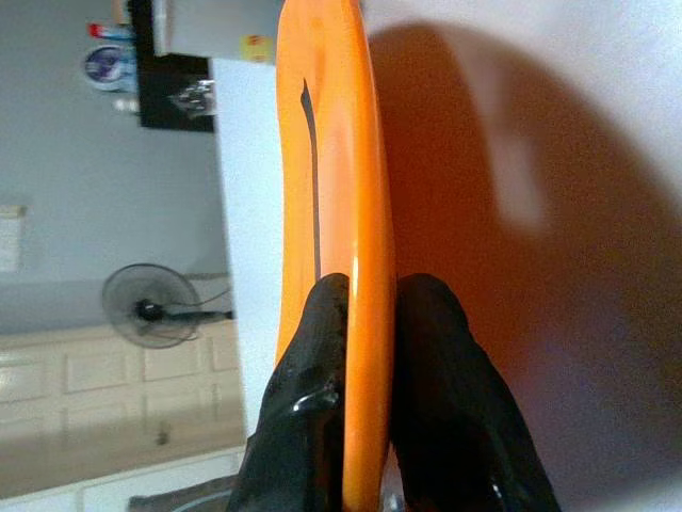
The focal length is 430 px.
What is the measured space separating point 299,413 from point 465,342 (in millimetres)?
27

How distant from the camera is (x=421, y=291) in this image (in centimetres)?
7.5

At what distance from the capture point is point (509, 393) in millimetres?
63

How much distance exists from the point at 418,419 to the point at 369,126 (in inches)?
1.80

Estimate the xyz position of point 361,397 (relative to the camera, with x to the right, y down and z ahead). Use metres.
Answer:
(0.003, 0.020, 0.059)

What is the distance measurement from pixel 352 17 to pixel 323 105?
0.03 meters

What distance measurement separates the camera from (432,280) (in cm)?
7.9

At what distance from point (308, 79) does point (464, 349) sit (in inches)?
4.01

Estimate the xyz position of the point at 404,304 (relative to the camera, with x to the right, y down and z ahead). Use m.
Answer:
(0.011, 0.009, 0.074)

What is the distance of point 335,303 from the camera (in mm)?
70

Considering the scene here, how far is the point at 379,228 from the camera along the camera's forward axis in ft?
0.23

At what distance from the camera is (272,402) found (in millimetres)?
62

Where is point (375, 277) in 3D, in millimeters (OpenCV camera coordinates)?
(5, 4, 67)

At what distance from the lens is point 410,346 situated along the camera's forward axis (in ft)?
0.22

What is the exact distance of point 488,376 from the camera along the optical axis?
6.3 cm

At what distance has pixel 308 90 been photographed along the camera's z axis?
14.0 centimetres
